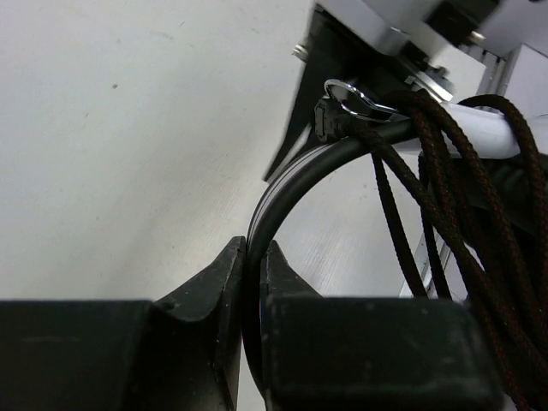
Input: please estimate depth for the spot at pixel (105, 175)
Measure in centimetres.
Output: 42
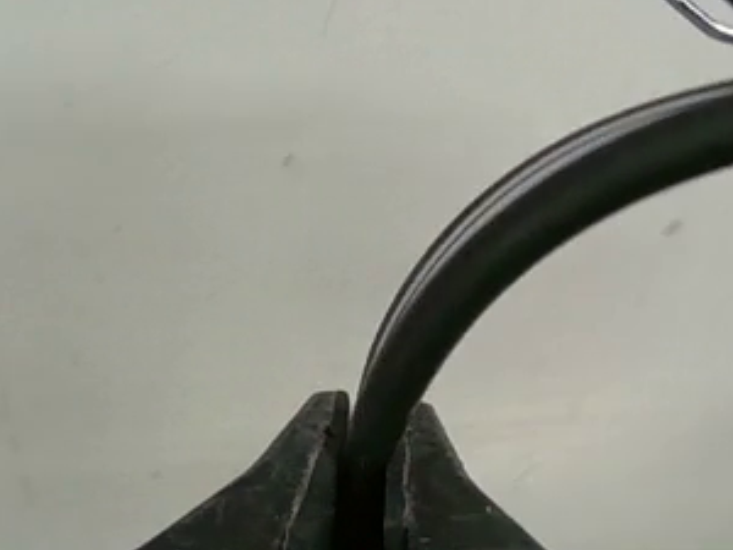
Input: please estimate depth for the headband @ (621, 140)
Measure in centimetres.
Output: 10
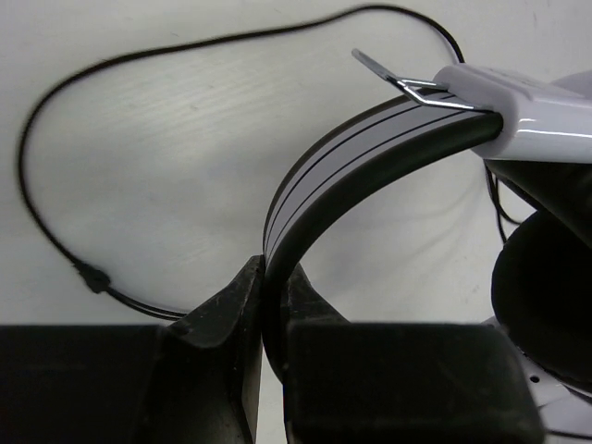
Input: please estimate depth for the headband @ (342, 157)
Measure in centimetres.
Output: 11
